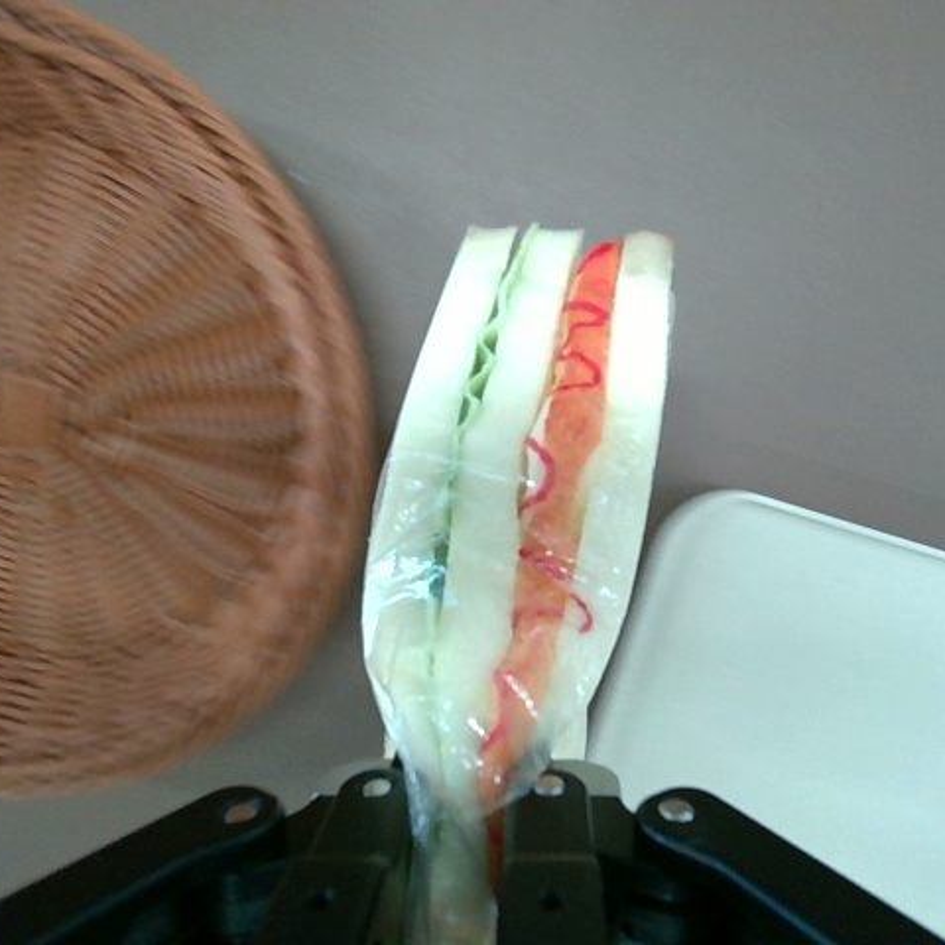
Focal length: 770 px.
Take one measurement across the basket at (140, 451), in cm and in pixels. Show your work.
True size ≈ 26.1 cm
Edge pixels: (140, 48), (140, 774)
Apparent size = 774 - 48 = 726 px
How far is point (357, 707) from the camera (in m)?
0.346
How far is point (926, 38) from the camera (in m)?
0.295
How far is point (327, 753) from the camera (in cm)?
35.0
